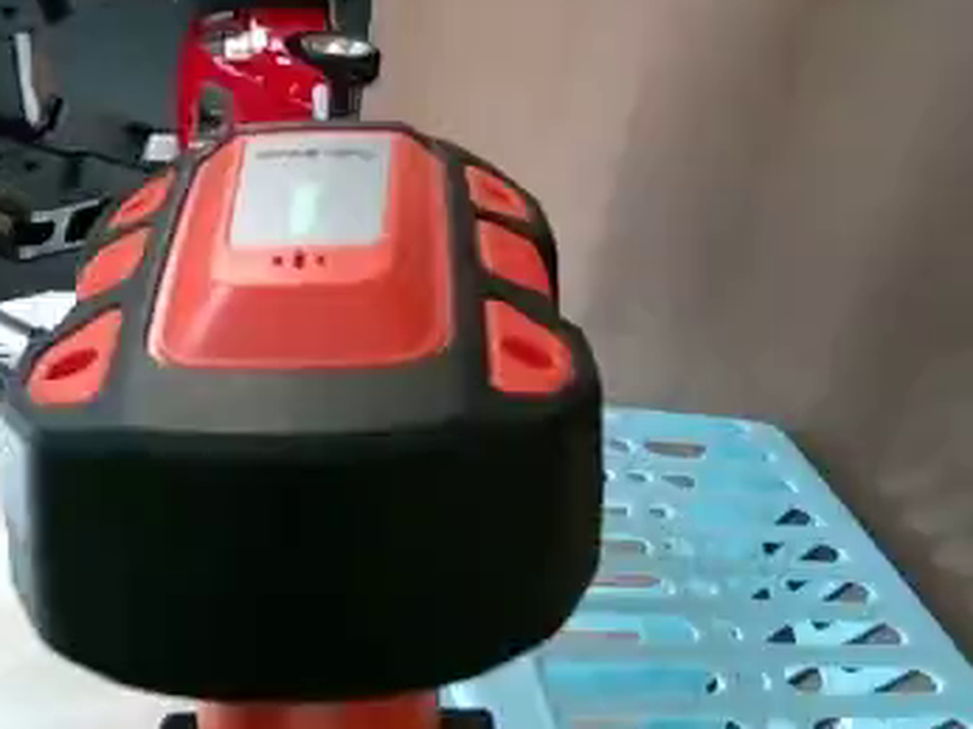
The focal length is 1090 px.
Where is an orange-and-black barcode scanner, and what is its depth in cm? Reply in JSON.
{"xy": [305, 401], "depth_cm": 11.1}
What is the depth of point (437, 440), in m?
0.108
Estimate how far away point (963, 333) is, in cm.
34.1
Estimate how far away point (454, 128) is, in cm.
96.0
